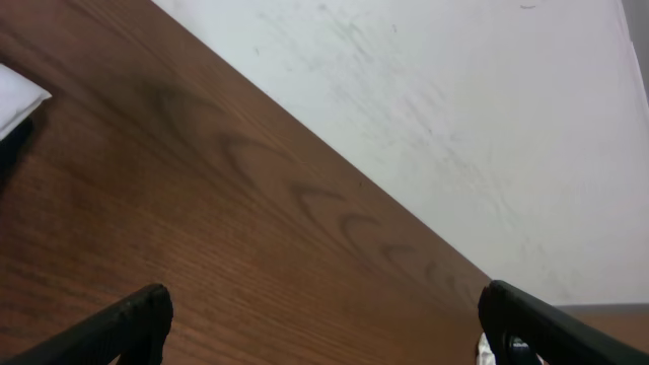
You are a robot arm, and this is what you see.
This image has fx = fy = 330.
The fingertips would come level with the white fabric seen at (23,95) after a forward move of 5 inches.
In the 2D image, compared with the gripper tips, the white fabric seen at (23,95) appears higher.
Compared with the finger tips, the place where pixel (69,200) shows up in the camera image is higher.
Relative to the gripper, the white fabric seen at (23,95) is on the left.
